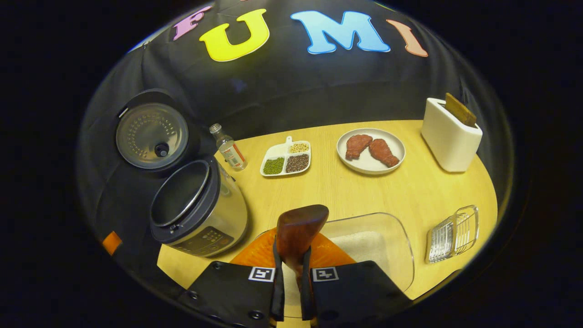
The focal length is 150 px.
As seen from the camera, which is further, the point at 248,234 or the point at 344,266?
the point at 248,234

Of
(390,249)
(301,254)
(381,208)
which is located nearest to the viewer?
(301,254)

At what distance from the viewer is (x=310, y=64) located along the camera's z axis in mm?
410

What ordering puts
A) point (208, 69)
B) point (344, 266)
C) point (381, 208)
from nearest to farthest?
point (344, 266), point (381, 208), point (208, 69)

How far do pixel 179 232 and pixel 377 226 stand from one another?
34.6cm

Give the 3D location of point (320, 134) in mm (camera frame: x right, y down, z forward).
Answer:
(102, -140, 517)

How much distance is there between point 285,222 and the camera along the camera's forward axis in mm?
83

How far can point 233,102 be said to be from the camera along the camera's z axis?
1.768 ft

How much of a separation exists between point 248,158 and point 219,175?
29.0cm

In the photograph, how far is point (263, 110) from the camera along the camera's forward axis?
1.864 feet

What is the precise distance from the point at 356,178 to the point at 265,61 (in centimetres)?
55.7

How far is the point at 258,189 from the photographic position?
1.273ft

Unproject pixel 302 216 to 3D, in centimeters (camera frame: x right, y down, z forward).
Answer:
(0.6, 3.6, 8.8)

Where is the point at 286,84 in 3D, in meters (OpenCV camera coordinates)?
(-0.023, -0.364, 0.481)

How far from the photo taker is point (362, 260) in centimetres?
17.4

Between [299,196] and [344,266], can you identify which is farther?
[299,196]

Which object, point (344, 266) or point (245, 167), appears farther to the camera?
point (245, 167)

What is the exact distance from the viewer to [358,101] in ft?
1.619

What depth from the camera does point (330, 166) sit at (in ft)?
1.235

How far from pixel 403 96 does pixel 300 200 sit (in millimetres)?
663

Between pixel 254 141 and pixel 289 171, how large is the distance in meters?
0.315

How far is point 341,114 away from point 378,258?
57.6cm

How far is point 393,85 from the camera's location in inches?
15.97
